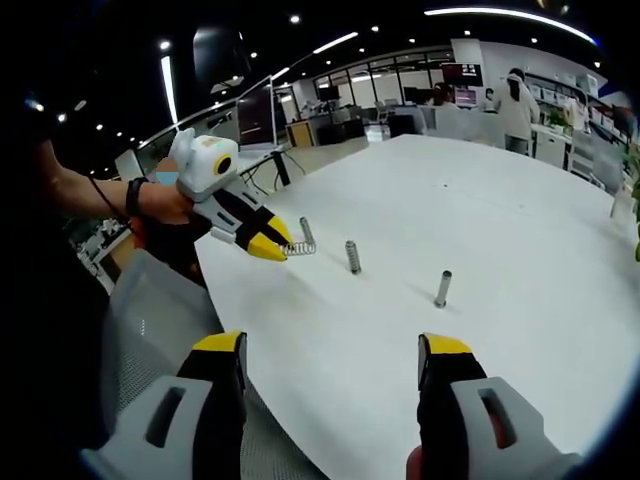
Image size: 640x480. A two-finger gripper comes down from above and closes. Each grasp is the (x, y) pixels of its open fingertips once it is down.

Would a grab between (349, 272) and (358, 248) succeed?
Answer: Yes

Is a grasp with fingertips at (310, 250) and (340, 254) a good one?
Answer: No

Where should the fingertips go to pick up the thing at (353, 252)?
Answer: [[336, 257], [371, 260]]

